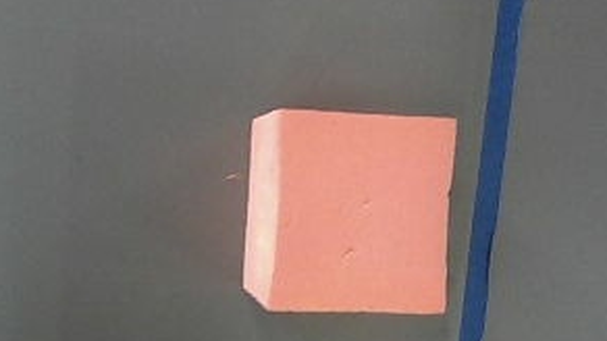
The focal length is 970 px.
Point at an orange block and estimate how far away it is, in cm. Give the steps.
Pixel: (350, 188)
Edge pixels: (343, 310), (354, 115)
Apparent size = √((354 − 343)² + (310 − 115)²) = 195 px
Real size ≈ 6.1 cm
Depth = focal length × real size ÷ apparent size = 970 × 6.1 ÷ 195 = 30.3 cm
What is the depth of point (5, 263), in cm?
34.9
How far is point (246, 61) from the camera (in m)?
0.356
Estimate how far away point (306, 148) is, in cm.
30.2
